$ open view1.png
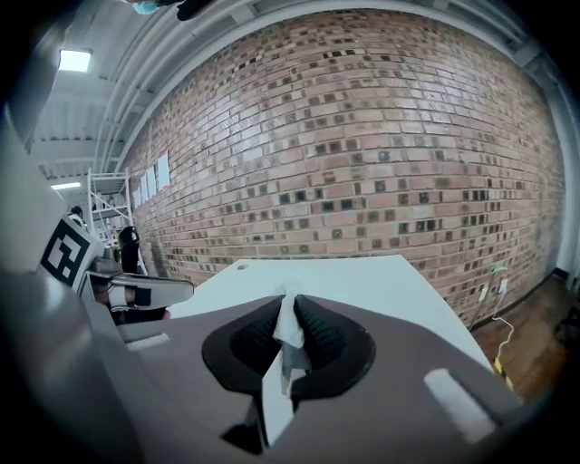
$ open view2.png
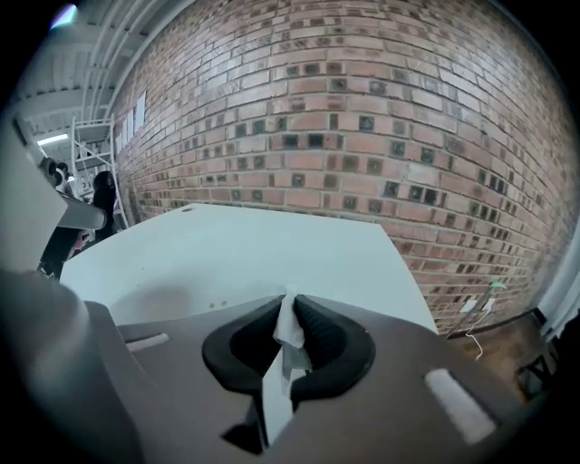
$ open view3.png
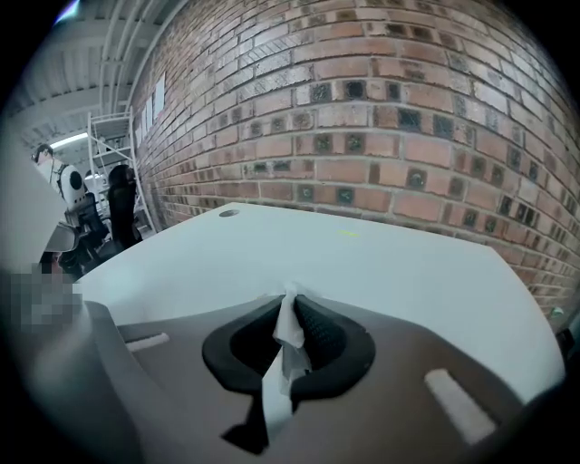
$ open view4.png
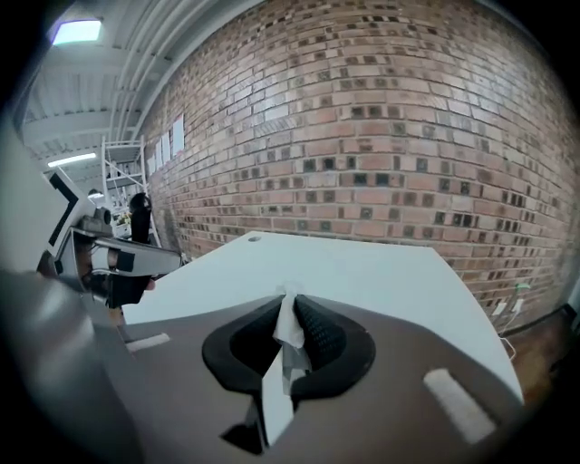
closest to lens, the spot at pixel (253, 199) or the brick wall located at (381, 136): brick wall located at (381, 136)
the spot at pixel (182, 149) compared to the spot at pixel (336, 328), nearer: spot at pixel (336, 328)
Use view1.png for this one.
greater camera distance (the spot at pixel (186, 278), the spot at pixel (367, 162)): spot at pixel (186, 278)
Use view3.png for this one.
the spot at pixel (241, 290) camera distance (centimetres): 13.6
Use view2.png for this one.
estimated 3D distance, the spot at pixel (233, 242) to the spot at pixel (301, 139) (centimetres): 34.8
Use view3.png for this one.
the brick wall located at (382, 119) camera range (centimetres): 20.1
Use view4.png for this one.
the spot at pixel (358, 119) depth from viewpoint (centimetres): 37.2
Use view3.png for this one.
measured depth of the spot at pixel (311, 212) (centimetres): 34.4
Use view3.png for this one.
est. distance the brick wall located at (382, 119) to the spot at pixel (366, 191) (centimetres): 16.0
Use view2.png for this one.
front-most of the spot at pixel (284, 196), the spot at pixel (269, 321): spot at pixel (269, 321)
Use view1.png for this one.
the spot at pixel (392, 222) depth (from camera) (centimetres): 48.7
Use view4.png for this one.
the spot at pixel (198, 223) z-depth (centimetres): 93.8
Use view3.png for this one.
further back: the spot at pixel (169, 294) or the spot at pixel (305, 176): spot at pixel (305, 176)
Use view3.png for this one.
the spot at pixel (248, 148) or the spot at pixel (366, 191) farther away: spot at pixel (248, 148)
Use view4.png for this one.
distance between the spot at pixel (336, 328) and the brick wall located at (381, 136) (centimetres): 55.1
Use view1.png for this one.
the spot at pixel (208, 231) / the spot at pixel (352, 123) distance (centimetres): 96.1
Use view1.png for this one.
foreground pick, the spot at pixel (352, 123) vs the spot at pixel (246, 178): spot at pixel (352, 123)
